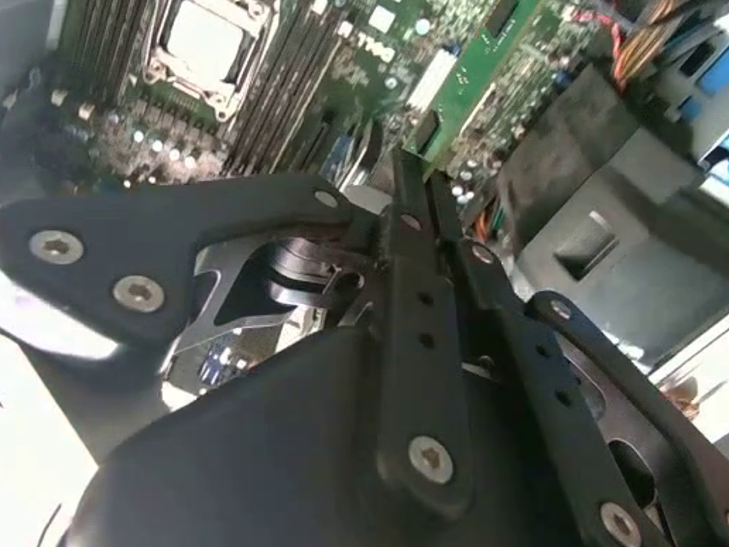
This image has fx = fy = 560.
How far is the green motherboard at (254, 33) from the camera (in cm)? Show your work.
Physical size ≈ 34.2 cm
Opposite edges: (65, 23), (577, 52)
Size in the image = √((577 - 65)² + (52 - 23)²) = 513 px
Distance from the camera = focal length × physical size / size in the image = 560 × 34.2 / 513 = 37.3 cm
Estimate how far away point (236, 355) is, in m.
0.38
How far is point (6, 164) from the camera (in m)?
0.39
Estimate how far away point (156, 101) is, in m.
0.40
